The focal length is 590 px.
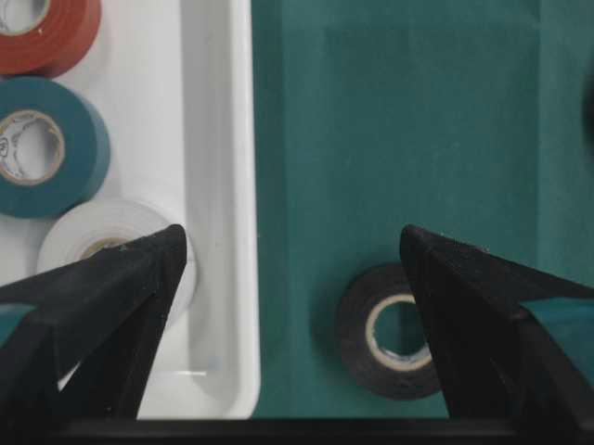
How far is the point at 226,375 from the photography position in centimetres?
29.2

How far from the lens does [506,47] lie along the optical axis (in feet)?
1.012

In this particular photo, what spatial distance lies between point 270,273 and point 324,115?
0.290 ft

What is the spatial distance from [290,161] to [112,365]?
19.7 cm

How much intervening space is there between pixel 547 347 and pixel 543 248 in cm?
23.8

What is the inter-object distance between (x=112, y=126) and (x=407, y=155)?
0.518ft

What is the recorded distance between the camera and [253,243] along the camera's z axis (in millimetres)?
275

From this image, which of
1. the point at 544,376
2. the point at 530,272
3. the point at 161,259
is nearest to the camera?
the point at 544,376

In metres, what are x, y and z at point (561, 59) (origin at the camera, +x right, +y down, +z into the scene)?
(0.143, -0.083, 0.307)

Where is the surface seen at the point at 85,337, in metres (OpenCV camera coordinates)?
(-0.036, 0.022, 0.106)

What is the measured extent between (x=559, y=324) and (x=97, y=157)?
0.253 metres

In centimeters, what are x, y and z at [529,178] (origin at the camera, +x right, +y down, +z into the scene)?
(12.6, -2.1, 30.8)

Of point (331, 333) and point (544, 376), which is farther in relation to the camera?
point (331, 333)

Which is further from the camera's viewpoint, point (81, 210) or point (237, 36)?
point (81, 210)

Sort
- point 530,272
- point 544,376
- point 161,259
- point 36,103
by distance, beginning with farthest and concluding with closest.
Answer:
point 36,103
point 161,259
point 530,272
point 544,376

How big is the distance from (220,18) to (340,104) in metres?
0.076

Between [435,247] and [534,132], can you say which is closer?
[435,247]

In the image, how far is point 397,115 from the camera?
0.311 m

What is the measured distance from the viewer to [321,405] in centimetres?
31.2

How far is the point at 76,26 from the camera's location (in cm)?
29.7

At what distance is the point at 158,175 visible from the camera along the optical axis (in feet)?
1.034

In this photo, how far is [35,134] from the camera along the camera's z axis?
31.5 cm

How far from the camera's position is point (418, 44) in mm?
311
